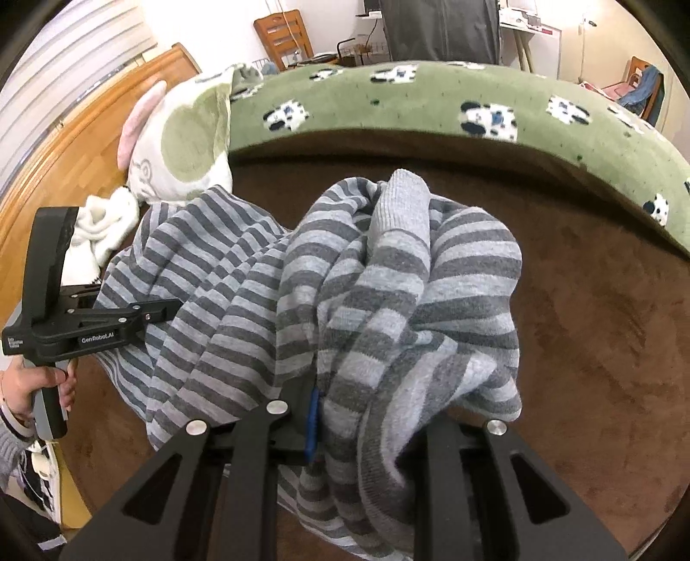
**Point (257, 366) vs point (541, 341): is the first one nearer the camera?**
yes

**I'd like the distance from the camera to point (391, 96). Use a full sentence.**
The distance from the camera to point (391, 96) is 375 millimeters.

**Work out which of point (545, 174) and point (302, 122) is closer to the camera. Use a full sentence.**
Of point (545, 174) and point (302, 122), the shallower in depth is point (545, 174).

